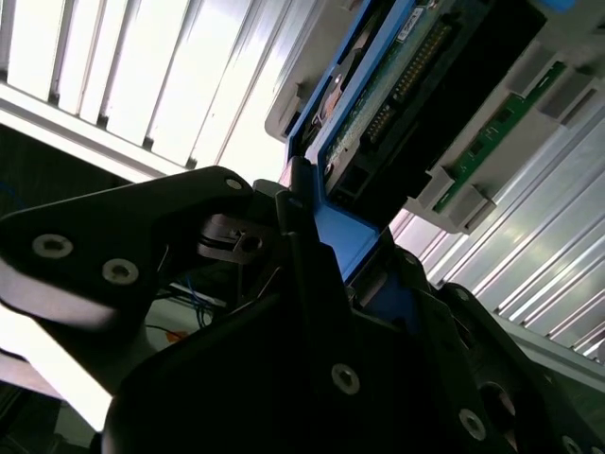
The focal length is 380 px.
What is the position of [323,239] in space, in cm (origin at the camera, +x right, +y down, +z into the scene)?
(0.8, 0.5, 13.2)

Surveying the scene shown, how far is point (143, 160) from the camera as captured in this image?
330 mm

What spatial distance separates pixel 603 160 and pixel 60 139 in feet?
1.534

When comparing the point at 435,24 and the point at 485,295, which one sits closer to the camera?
the point at 435,24

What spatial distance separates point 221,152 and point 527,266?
1.060 ft

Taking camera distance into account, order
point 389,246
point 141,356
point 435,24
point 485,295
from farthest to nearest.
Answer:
1. point 485,295
2. point 389,246
3. point 435,24
4. point 141,356

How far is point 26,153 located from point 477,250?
1389mm

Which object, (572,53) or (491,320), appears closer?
(491,320)

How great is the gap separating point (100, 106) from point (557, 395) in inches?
13.57

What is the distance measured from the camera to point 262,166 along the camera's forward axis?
0.331 m

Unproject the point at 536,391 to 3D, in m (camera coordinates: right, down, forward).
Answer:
(0.059, 0.041, 0.092)

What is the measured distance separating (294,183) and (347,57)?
0.110m

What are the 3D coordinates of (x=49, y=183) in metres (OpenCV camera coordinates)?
(-0.862, -0.141, 1.267)

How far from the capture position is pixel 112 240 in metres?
0.074

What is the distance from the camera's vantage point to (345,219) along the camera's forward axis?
0.127 meters

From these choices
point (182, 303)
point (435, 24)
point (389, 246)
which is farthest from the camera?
point (182, 303)

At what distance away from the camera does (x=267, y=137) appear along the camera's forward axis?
0.317 meters

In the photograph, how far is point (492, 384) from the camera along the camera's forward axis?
9.9 centimetres

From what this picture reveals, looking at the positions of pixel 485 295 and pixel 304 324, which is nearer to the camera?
pixel 304 324

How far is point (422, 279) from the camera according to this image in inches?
4.65

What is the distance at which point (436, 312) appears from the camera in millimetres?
95

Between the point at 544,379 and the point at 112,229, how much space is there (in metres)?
0.113

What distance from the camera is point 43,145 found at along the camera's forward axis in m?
1.196
